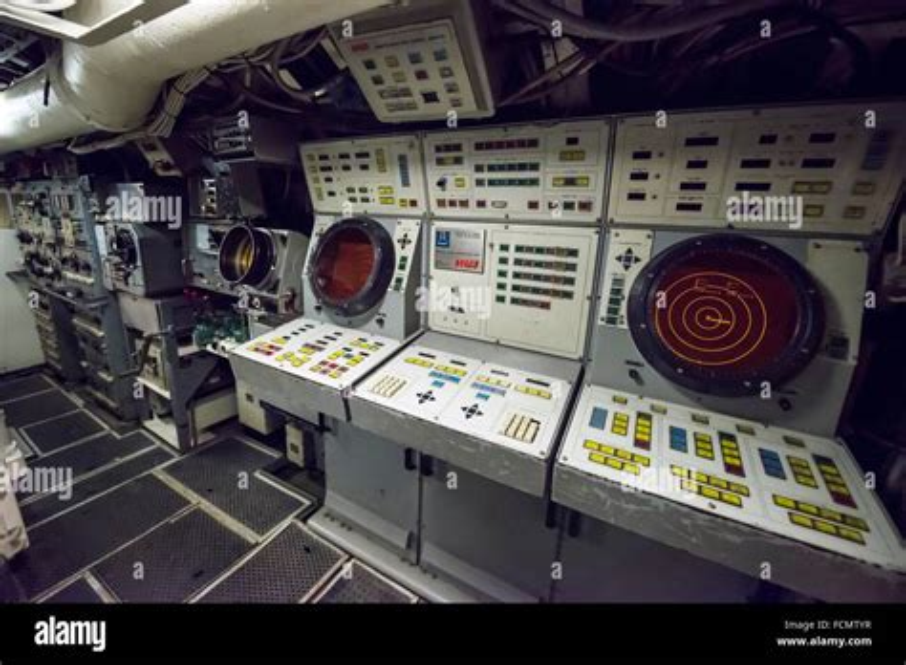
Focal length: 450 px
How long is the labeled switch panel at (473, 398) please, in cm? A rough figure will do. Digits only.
49
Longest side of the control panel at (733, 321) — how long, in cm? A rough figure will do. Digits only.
61
